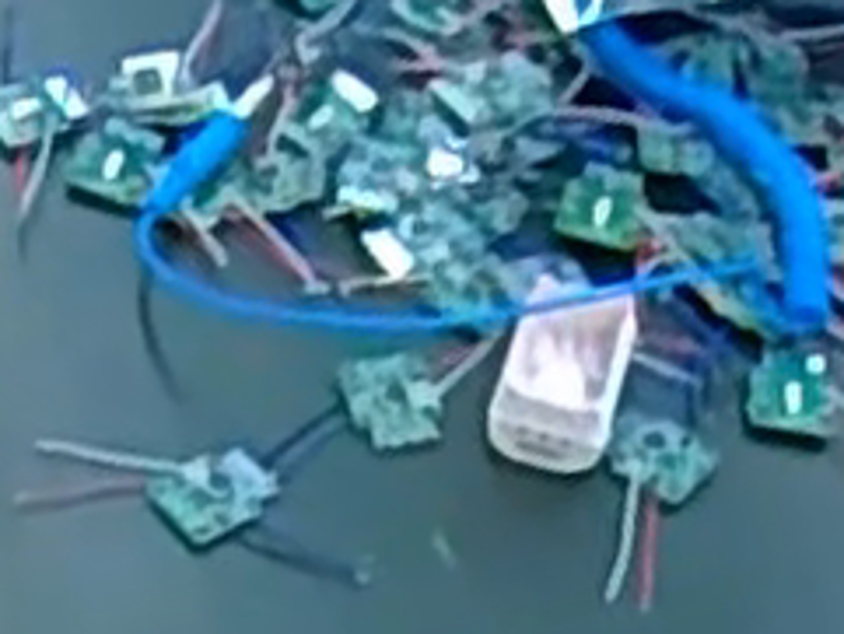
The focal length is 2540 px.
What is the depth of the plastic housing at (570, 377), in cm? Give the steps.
Endpoints: (595, 301), (551, 476)
Actual size ≈ 3.4 cm
Size in the image = √((595 - 551)² + (476 - 301)²) = 180 px
Distance from the camera = focal length × actual size / size in the image = 2540 × 3.4 / 180 = 48.0 cm
